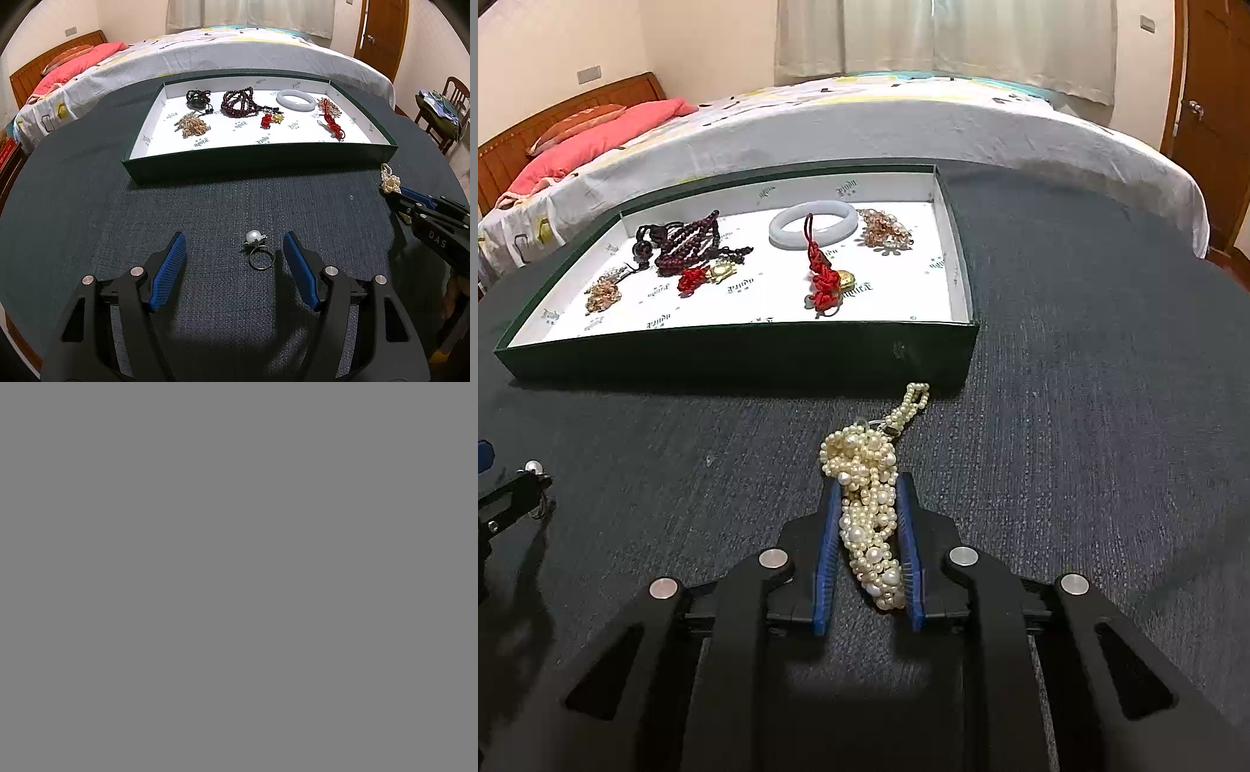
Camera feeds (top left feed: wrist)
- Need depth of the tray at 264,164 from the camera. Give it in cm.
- roughly 17 centimetres
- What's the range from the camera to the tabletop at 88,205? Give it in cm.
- roughly 15 centimetres
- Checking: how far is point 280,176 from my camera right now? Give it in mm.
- roughly 171 millimetres
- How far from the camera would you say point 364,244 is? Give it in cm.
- roughly 13 centimetres
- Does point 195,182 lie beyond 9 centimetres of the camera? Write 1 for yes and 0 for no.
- 1
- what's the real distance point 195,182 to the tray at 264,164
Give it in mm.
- roughly 67 millimetres
